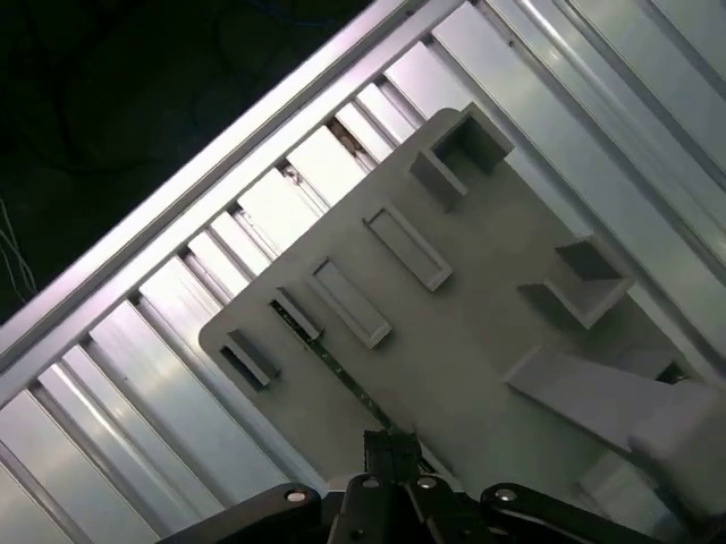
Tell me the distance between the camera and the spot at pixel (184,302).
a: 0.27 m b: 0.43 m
a
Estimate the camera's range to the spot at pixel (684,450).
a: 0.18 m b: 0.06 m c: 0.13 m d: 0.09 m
c
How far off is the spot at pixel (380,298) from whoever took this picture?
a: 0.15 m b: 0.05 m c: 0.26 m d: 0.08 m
c
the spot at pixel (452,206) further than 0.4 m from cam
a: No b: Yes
a
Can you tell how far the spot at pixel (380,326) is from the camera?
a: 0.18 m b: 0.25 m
b
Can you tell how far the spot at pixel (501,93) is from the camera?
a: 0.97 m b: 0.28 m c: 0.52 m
b
